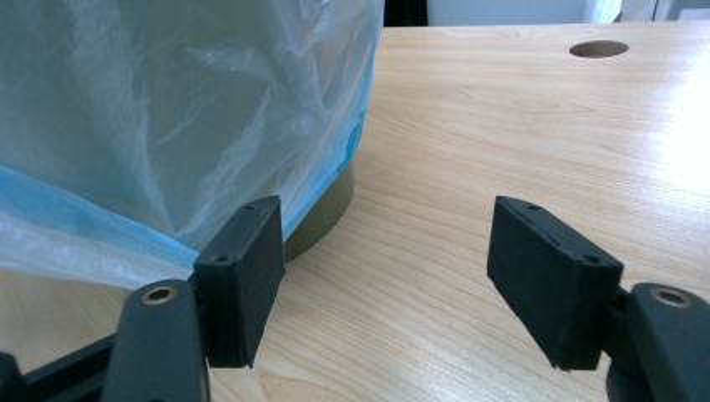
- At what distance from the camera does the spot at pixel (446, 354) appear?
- 5.9 in
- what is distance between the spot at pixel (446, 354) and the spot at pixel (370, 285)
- 2.0 in
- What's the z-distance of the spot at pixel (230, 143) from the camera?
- 5.4 in
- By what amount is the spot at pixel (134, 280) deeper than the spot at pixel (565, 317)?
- 3.0 in
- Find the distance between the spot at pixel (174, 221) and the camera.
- 5.7 in
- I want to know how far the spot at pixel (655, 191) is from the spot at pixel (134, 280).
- 10.2 in
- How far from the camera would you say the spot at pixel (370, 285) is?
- 7.3 in
